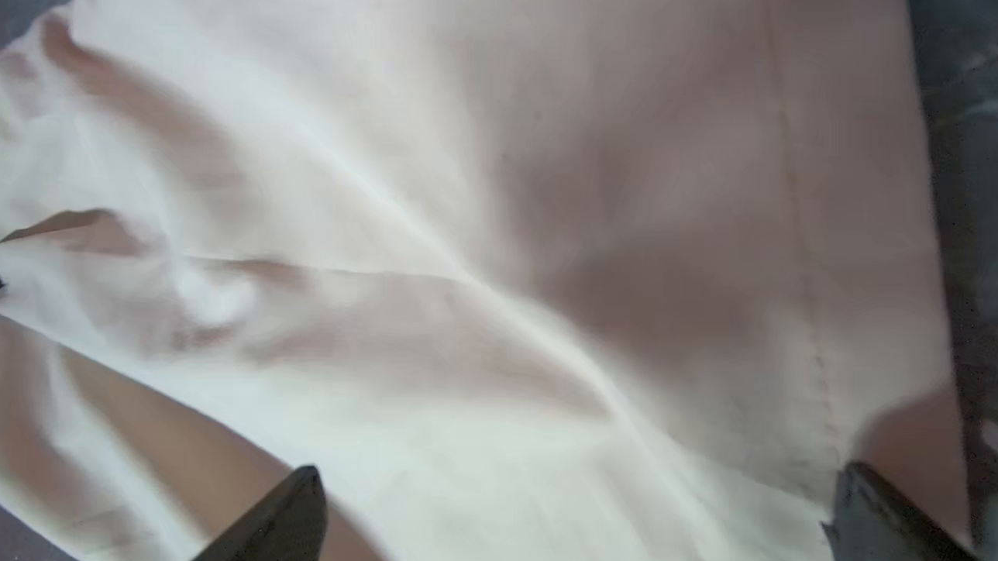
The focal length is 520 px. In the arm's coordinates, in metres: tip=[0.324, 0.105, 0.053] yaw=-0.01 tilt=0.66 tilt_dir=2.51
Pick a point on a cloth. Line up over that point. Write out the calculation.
Cloth: at (391, 282)
Spot straight below the gripper: (631, 429)
Offset right in the picture ≈ -0.068 m
Offset up in the picture ≈ 0.025 m
Picture right, in the arm's axes = (cos(yaw), sin(yaw)) = (cos(-0.01), sin(-0.01)) = (1.000, -0.010)
Picture up, in the arm's axes = (-sin(yaw), cos(yaw)) = (0.010, 1.000)
Move = offset right × picture right + offset up × picture up = -0.068 × (1.000, -0.010) + 0.025 × (0.010, 1.000) = (-0.068, 0.026) m
Target = tip + move = (0.324, 0.105) + (-0.068, 0.026) = (0.256, 0.131) m
Length of the move = √((-0.068)² + 0.026²) = 0.073 m
Lined up already (within 0.02 m)? 0.073 ≥ 0.02, so no
